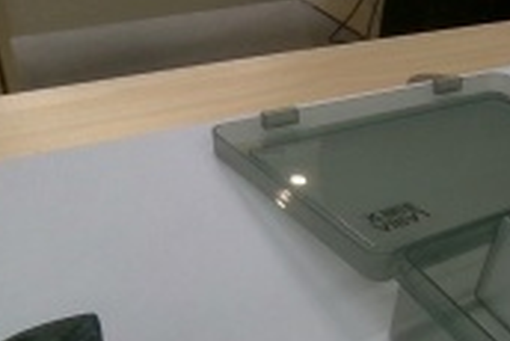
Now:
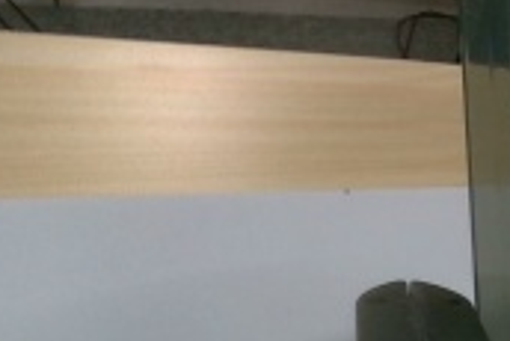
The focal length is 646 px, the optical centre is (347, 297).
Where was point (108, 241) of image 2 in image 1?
[132, 156]
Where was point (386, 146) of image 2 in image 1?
[290, 99]
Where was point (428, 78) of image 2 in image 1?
[310, 57]
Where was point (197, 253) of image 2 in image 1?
[183, 153]
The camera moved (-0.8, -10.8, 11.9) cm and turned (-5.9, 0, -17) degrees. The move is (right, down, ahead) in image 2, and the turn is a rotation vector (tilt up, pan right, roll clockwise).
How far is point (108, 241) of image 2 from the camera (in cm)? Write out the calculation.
In image 1: (132, 156)
Lens distortion: small
Without the rotation = (132, 156) rotated by (5.9, 0, 17) degrees = (187, 26)
Disparity in y = 26 - 241 = -215 px
Pixels from centre = 26 - 297 = -271 px
Depth = (focal length * move down - pixels from centre * move ahead) / disparity = (646 * (-10.8) - (-271) * 11.9) / (-215) = (-6976.8 - (-3224.9)) / (-215) = -3751.9 / (-215) = 17.5 cm
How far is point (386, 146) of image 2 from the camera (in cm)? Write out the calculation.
In image 1: (290, 99)
Lens distortion: small
Without the rotation = (290, 99) rotated by (5.9, 0, 17) degrees = (361, 16)
Disparity in y = 16 - 146 = -130 px
Pixels from centre = 16 - 297 = -281 px
Depth = (focal length * move down - pixels from centre * move ahead) / disparity = (646 * (-10.8) - (-281) * 11.9) / (-130) = (-6976.8 - (-3343.9)) / (-130) = -3632.9 / (-130) = 27.9 cm
